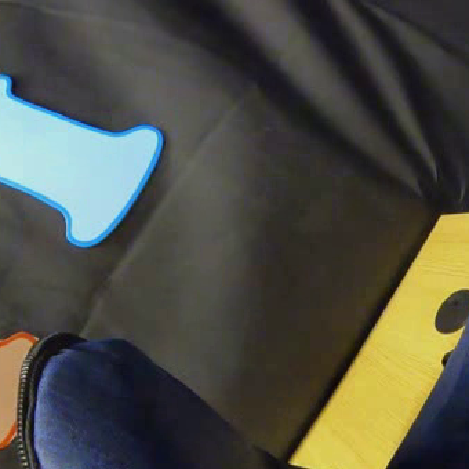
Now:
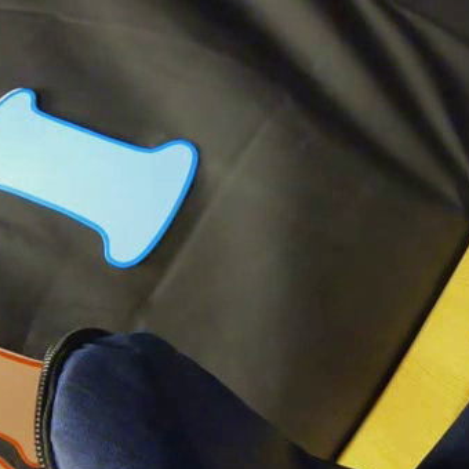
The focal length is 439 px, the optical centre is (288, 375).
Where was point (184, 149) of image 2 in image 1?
[150, 134]
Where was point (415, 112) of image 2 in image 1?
[379, 104]
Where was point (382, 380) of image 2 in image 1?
[341, 365]
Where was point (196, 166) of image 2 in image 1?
[161, 150]
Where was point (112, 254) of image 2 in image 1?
[73, 234]
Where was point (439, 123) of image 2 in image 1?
[402, 115]
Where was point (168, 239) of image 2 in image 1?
[130, 220]
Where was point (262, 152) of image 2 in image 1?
[226, 138]
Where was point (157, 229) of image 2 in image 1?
[119, 210]
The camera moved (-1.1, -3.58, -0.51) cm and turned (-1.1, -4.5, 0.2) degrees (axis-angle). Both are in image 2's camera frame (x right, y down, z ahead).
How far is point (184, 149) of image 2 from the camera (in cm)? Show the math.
In image 1: (150, 134)
Lens distortion: too large to triangulate
Depth ~ 47.3 cm
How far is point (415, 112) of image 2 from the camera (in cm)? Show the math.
In image 1: (379, 104)
Lens distortion: too large to triangulate
Depth ~ 54.2 cm
